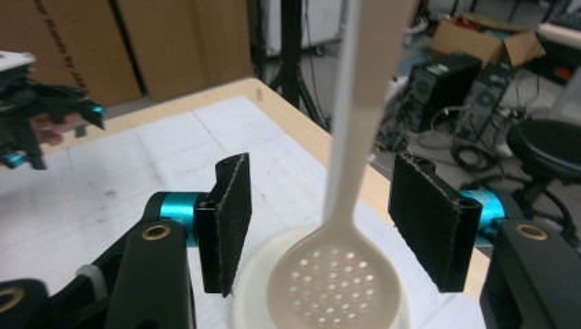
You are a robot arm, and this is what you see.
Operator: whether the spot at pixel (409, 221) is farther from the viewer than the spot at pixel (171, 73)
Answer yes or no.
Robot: No
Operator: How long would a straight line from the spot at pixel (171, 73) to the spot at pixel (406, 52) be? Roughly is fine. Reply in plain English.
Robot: The distance from the spot at pixel (171, 73) to the spot at pixel (406, 52) is 7 feet.
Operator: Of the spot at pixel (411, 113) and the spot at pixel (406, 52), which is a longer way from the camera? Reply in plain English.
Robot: Of the spot at pixel (411, 113) and the spot at pixel (406, 52), the one with the larger depth is the spot at pixel (406, 52).
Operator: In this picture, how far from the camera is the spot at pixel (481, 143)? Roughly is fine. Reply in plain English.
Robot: The camera is separated from the spot at pixel (481, 143) by 6 feet.
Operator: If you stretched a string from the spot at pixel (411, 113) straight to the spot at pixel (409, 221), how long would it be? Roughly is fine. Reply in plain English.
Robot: From the spot at pixel (411, 113) to the spot at pixel (409, 221) it is 6 feet.
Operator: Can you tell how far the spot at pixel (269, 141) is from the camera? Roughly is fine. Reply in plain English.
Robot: The distance from the camera to the spot at pixel (269, 141) is 2 feet.
